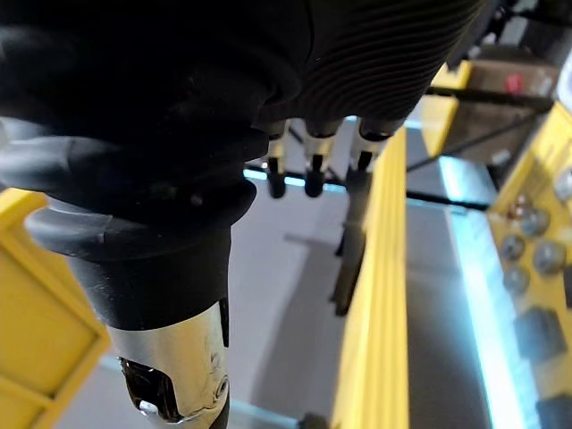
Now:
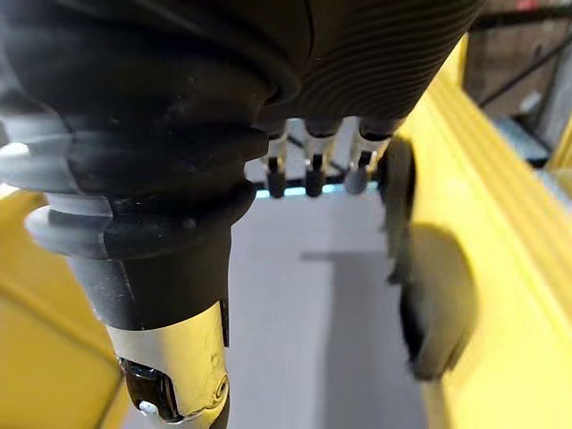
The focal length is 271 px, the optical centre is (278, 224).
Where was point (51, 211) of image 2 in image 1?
on the gripper
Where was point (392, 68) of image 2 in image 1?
on the gripper
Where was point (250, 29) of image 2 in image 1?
on the gripper
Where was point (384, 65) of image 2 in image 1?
on the gripper
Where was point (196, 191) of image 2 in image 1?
on the gripper
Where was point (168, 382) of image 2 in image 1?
on the gripper
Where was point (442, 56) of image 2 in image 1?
on the gripper
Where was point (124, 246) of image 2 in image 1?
on the gripper
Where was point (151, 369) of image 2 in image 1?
on the gripper
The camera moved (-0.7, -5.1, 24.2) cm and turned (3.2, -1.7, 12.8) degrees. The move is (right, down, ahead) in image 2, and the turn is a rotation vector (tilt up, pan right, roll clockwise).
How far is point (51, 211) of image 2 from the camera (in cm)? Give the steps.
Match in image 1: it moves with the camera, so can't triangulate
Estimated depth ≈ 6.0 cm
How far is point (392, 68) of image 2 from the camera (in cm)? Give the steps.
Match in image 1: it moves with the camera, so can't triangulate
Estimated depth ≈ 7.4 cm
